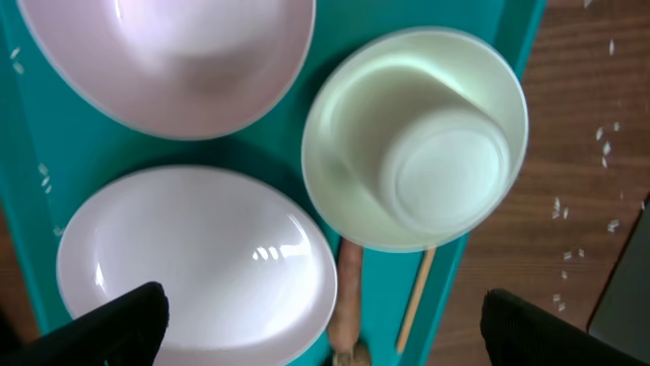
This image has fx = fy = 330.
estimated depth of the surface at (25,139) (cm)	19.6
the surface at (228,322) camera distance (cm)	26.5
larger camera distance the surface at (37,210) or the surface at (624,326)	surface at (624,326)
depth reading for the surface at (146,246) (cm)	23.2
